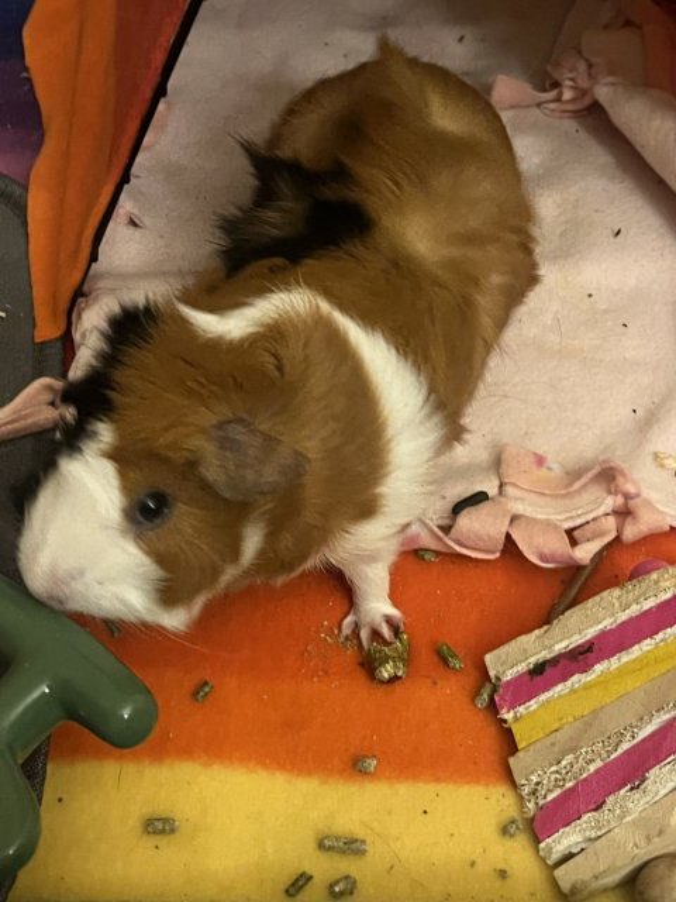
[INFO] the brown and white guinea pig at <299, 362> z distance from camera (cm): 51.2
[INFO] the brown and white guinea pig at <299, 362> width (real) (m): 0.104
